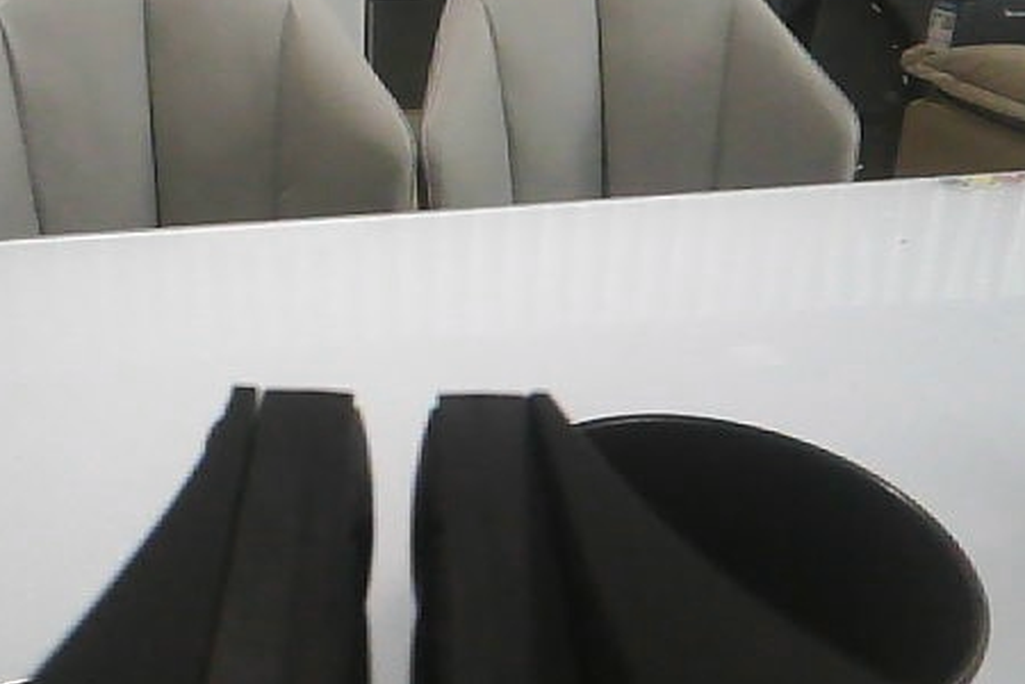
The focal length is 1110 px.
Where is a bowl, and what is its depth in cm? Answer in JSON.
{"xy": [818, 539], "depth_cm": 43.3}
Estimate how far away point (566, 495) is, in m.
0.09
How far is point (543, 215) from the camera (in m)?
0.92
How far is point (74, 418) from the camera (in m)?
0.62
